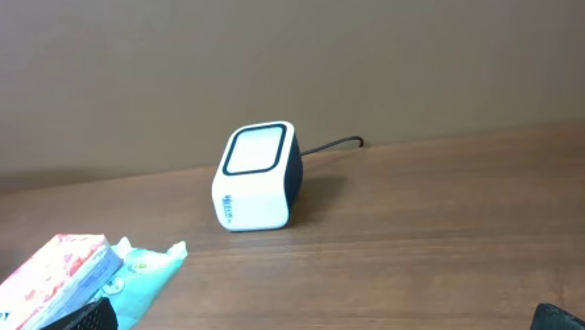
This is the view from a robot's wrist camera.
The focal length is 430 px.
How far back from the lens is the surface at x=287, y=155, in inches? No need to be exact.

Estimated at 20 in.

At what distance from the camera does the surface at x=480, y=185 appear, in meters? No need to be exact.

Somewhere near 0.46 m.

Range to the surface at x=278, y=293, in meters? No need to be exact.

The surface at x=278, y=293 sits about 0.39 m away.

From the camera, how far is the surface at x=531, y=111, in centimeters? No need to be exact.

54 cm, roughly.

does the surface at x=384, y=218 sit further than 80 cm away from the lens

No

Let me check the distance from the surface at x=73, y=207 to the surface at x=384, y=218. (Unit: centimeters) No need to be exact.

Straight line: 52 cm.

